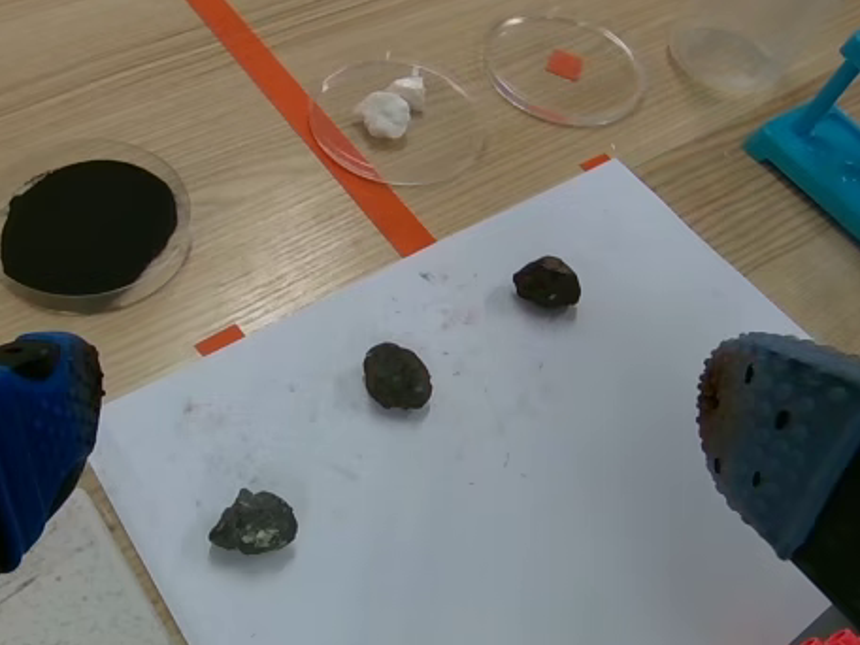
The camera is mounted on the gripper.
Prompt: Would cropping away the right half of the photo leave the dark rock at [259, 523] in it?
Response: yes

Prompt: To slide the dark rock away from the centre of the photo, which side of it should I push, left or right?
Response: right

